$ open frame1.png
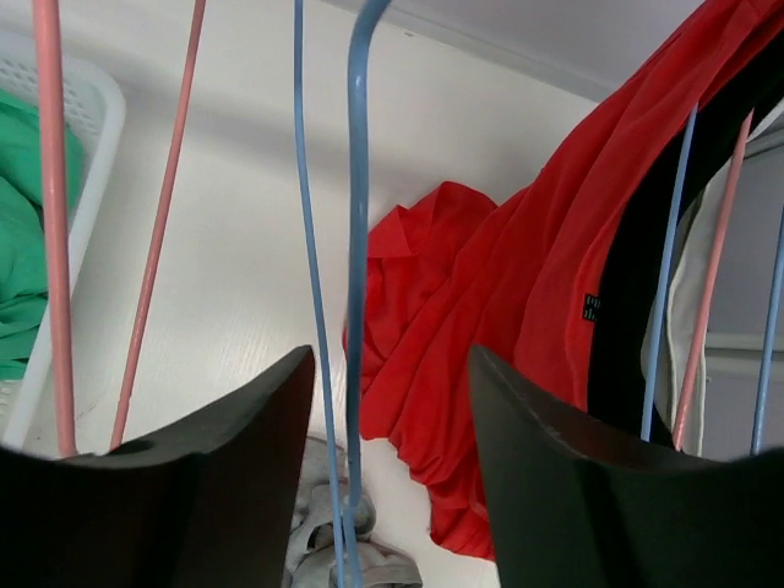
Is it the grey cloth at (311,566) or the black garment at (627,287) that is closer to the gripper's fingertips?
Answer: the black garment
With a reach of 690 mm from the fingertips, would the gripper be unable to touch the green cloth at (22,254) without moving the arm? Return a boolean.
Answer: false
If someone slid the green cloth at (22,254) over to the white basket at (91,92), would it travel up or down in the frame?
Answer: up
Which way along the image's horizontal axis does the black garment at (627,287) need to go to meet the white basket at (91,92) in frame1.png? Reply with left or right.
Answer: left
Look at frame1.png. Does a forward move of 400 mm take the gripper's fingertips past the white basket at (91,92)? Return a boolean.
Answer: true
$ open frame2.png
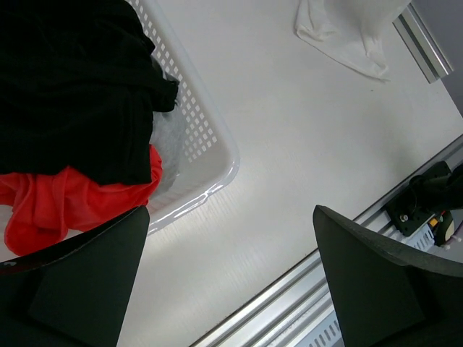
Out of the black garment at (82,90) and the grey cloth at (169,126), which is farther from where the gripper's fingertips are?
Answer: the grey cloth
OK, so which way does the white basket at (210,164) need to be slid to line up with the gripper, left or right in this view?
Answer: right
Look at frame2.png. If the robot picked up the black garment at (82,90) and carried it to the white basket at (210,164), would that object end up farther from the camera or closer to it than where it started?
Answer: farther
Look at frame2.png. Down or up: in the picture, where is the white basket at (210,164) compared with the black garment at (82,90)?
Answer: down
